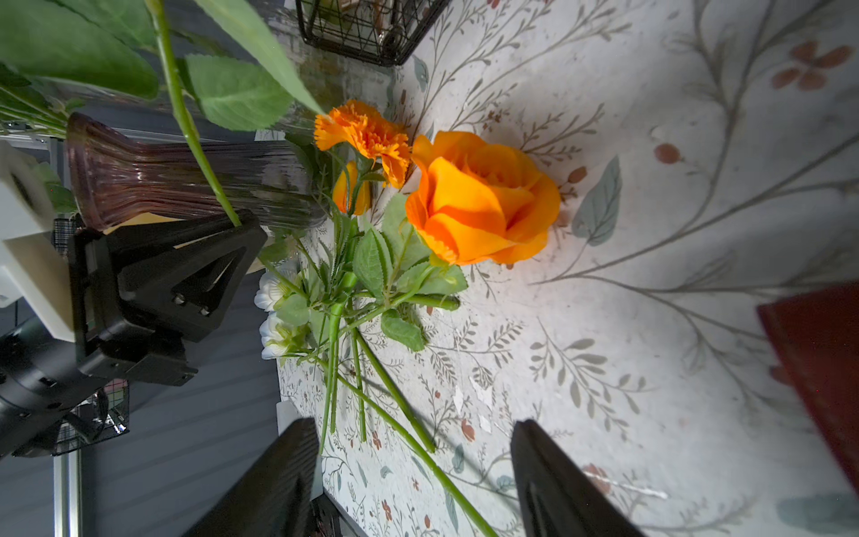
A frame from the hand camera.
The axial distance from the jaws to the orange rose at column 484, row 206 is 5.3cm.
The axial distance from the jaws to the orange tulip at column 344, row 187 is 19.8cm.
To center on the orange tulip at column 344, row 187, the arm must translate left.
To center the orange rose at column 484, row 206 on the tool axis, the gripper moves 2.6cm to the right and 5.3cm up.
